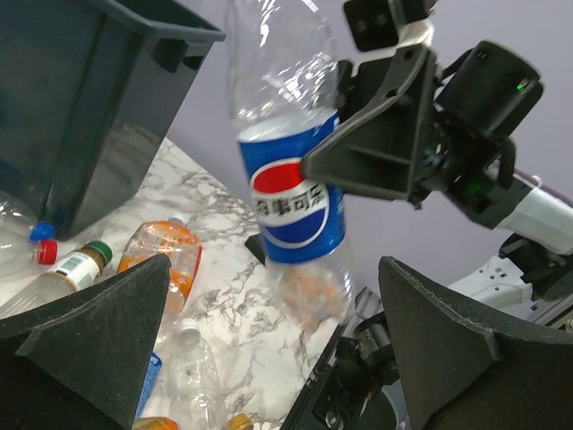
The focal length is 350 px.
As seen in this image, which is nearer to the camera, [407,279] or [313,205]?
[407,279]

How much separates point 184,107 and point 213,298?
0.580 m

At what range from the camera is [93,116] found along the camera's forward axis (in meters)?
0.397

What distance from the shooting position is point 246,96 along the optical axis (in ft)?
0.605

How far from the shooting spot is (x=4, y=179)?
0.457 meters

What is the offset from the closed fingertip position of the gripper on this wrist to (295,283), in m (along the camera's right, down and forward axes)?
(0.010, 0.021, 0.071)

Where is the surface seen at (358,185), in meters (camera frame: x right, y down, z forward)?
(0.042, -0.020, 0.213)

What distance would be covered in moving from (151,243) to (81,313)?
462mm

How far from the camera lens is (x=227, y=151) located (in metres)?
0.916

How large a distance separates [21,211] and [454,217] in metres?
0.761

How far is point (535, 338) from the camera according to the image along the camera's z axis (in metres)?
0.064

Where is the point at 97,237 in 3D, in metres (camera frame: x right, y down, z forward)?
(-0.307, 0.029, 0.556)

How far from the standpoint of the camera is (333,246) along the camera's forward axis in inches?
8.41

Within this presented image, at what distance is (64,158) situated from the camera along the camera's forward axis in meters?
0.426

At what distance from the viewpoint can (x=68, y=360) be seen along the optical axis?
0.266ft

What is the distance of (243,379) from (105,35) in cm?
45.6

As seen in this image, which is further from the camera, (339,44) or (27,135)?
(339,44)

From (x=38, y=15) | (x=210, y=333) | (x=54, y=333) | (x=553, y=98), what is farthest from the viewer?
(x=553, y=98)

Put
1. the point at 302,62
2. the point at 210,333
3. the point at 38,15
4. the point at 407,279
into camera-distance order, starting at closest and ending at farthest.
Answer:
the point at 407,279 → the point at 302,62 → the point at 38,15 → the point at 210,333

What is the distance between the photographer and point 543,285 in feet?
1.526

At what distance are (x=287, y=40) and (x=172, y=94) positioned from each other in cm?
39.4

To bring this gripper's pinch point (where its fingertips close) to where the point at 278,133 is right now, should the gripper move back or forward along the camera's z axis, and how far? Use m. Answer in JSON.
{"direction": "forward", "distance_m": 0.033}

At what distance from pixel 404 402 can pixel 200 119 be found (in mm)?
801

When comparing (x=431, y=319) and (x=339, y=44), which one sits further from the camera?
(x=339, y=44)

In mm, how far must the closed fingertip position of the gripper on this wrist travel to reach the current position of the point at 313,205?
58

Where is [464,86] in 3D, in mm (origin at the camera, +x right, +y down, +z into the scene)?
(139, -106, 276)

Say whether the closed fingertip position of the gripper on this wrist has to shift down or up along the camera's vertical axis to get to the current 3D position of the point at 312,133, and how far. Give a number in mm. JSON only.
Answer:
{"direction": "up", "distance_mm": 65}
